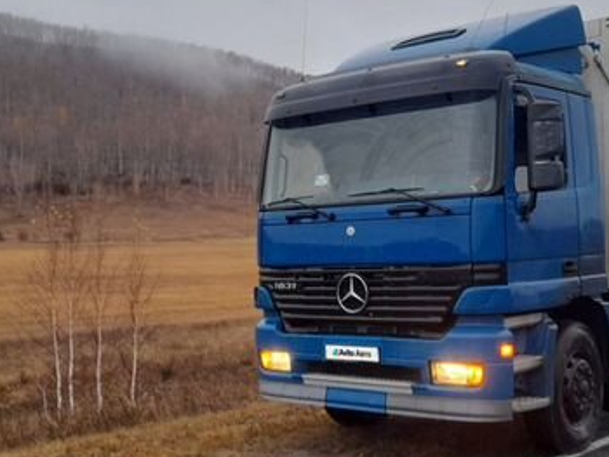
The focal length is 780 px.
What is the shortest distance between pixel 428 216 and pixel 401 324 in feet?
2.75

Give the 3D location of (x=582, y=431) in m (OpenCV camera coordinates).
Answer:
(2.28, 1.67, 6.30)

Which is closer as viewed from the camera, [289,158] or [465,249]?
[465,249]

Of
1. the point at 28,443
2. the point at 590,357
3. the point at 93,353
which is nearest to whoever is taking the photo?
the point at 590,357

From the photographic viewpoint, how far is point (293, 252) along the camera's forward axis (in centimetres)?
635

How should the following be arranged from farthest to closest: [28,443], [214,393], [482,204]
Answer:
[214,393] → [28,443] → [482,204]

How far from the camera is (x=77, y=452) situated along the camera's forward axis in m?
6.97

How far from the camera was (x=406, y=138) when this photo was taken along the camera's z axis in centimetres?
596

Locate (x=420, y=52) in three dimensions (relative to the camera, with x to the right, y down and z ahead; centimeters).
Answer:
(103, -155, 682)

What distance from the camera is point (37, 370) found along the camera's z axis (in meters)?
17.5

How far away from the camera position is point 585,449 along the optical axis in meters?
6.38

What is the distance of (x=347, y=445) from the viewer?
673cm

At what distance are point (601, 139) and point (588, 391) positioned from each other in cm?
221

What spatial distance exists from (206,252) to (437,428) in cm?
6325

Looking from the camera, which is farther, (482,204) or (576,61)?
(576,61)

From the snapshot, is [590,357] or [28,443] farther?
[28,443]

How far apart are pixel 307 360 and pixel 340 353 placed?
1.27 ft

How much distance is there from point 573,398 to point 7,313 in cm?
2412

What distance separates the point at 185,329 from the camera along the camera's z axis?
22195 millimetres

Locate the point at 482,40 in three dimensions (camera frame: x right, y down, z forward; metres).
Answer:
(1.54, -1.62, 6.65)

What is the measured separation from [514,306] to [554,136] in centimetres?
134

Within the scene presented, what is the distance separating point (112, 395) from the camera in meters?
15.9

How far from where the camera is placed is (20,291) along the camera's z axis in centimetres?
3435
